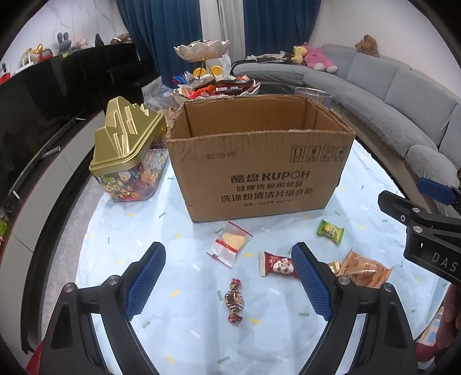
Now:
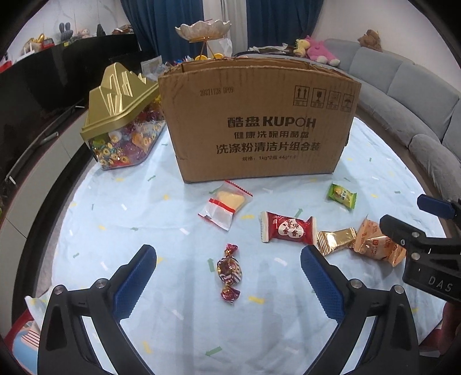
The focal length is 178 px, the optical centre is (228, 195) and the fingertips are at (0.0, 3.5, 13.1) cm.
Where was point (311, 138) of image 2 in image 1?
[304, 185]
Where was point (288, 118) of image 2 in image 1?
[285, 173]
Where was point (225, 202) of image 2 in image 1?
[229, 243]
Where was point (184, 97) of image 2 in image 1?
[191, 160]
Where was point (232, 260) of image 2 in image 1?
[236, 293]
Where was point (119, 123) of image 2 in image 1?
[127, 165]
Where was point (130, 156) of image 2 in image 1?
[139, 192]
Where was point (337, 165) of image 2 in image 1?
[329, 200]
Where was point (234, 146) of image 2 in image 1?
[236, 196]
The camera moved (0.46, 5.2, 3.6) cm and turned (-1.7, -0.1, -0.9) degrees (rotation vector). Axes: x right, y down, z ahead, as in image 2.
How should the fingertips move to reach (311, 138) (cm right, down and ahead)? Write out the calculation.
In image 1: (304, 185)
Lens distortion: too large to triangulate
Estimated depth: about 19.4 cm
Right of the camera: about 10.2 cm
Down from the camera: about -7.1 cm
Offset = (right, down, depth) - fingertips = (10.2, -7.1, 19.4) - (0.0, 3.5, 13.1) = (10.2, -10.6, 6.3) cm
If I closed now, would that point be between the fingertips? no
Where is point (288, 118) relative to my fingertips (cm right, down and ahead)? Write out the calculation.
In image 1: (285, 173)
Lens distortion: too large to triangulate
Estimated depth: about 17.5 cm
Right of the camera: about 6.7 cm
Down from the camera: about -8.5 cm
Offset = (right, down, depth) - fingertips = (6.7, -8.5, 17.5) - (0.0, 3.5, 13.1) = (6.7, -12.0, 4.4) cm
If I closed now, would that point be between the fingertips? no
